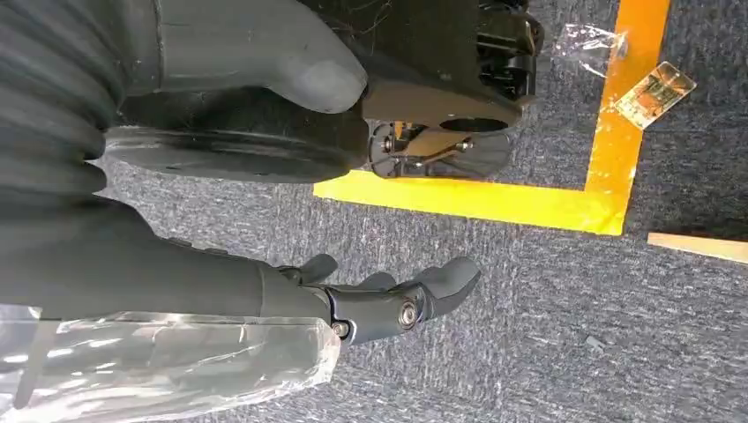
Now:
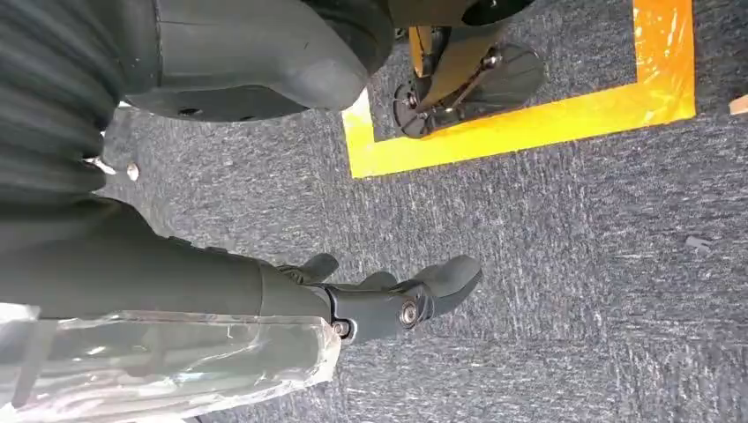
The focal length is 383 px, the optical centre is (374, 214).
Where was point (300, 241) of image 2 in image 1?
[245, 240]
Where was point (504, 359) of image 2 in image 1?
[407, 403]
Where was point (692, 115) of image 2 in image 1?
[619, 233]
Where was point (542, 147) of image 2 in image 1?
[491, 221]
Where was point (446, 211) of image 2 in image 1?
[392, 253]
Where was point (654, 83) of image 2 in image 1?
[596, 196]
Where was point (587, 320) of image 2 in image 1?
[489, 386]
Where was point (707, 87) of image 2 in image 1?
[636, 214]
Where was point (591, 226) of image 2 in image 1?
[514, 303]
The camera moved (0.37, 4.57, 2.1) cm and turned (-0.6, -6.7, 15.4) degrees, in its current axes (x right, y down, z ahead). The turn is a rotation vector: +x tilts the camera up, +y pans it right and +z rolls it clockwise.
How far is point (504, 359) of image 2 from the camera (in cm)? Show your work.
In image 1: (407, 403)
Lens distortion: small
Corrected for the turn = (407, 403) rotated by (0.6, 6.7, -15.4) degrees = (502, 381)
Disparity in y = 381 − 359 = 22 px
Pixels from centre = 381 − 214 = 167 px
Depth = (focal length × move down − pixels from centre × move ahead) ÷ disparity = (383 × 4.57 − 167 × 2.1) ÷ 22 = (1750.31 − 350.7) ÷ 22 = 1399.61 ÷ 22 = 63.6 cm
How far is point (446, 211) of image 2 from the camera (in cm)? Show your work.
In image 1: (392, 253)
Lens distortion: small
Corrected for the turn = (392, 253) rotated by (0.6, 6.7, -15.4) degrees = (446, 237)
Disparity in y = 237 − 211 = 26 px
Pixels from centre = 237 − 214 = 23 px
Depth = (focal length × move down − pixels from centre × move ahead) ÷ disparity = (383 × 4.57 − 23 × 2.1) ÷ 26 = (1750.31 − 48.3) ÷ 26 = 1702.01 ÷ 26 = 65.5 cm
